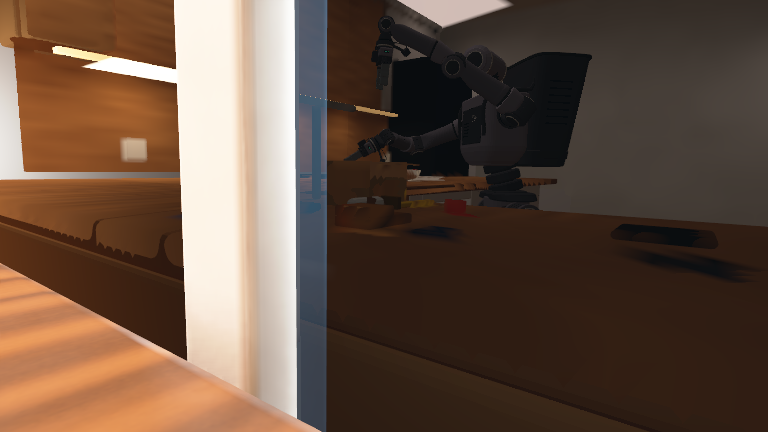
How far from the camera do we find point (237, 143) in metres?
0.225

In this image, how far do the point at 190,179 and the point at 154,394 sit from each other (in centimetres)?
14.2

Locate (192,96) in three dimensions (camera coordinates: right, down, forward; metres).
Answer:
(-0.111, -0.069, 0.244)

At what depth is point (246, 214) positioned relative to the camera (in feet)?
0.752

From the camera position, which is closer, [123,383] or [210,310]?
[123,383]

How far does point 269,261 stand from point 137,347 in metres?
0.079

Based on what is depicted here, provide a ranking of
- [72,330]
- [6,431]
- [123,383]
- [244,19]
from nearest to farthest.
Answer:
1. [6,431]
2. [123,383]
3. [72,330]
4. [244,19]

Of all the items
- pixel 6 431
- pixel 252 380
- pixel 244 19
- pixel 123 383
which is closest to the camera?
pixel 6 431

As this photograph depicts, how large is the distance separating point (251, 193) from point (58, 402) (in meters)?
0.122

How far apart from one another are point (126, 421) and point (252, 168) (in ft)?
0.438

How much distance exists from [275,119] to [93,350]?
140mm

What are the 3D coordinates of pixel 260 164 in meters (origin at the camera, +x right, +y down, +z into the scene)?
(-0.068, -0.028, 0.231)

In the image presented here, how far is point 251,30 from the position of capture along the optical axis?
220mm

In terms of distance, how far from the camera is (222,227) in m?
0.237

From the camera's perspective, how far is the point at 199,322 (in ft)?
0.853

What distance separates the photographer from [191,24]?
9.39 inches

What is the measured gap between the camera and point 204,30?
0.232 m

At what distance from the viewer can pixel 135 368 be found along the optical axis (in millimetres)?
161

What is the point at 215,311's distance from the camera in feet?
0.815

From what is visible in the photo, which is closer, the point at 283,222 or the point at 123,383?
the point at 123,383

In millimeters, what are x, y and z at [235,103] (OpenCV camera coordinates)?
(-79, -59, 223)

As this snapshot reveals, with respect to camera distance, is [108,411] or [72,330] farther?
[72,330]

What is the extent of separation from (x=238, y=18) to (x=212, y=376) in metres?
0.173
